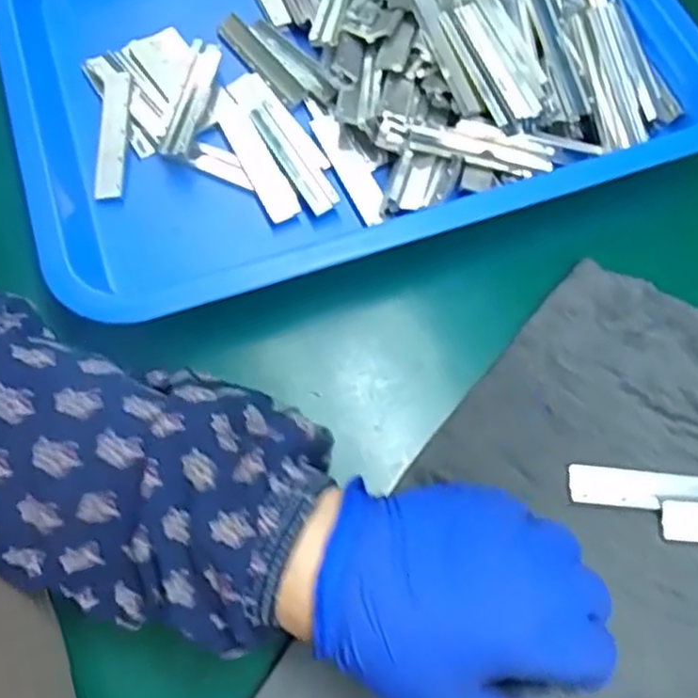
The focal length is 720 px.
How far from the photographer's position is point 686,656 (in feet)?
1.032

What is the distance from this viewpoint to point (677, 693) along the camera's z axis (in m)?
0.308

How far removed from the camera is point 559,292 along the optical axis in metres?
0.375

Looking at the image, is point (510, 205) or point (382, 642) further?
point (510, 205)

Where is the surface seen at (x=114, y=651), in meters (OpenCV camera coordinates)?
(-0.099, 0.126, 0.303)

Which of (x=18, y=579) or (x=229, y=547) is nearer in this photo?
(x=229, y=547)

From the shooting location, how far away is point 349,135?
1.355 feet

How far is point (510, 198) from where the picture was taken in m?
0.368

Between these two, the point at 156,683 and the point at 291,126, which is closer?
the point at 156,683

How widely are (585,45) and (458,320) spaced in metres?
0.178

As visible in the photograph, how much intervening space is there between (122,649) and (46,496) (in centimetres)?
8.2

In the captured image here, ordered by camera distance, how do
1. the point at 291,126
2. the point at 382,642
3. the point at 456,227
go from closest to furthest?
the point at 382,642 → the point at 456,227 → the point at 291,126

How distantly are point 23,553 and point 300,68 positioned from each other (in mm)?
310

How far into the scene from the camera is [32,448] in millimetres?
264

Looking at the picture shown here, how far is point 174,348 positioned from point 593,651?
0.226 m

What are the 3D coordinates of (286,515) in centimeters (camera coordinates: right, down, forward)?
(-2.3, 6.1, 26.7)

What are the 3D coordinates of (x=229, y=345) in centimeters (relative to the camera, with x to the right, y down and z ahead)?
(-6.2, -0.2, 36.8)

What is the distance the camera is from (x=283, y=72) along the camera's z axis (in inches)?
17.09

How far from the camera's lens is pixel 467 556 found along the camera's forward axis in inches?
10.61

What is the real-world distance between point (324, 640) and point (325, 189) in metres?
0.236

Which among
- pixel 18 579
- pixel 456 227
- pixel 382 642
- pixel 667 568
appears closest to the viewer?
pixel 382 642

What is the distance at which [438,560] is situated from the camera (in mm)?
268

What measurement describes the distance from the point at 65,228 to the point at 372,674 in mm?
284
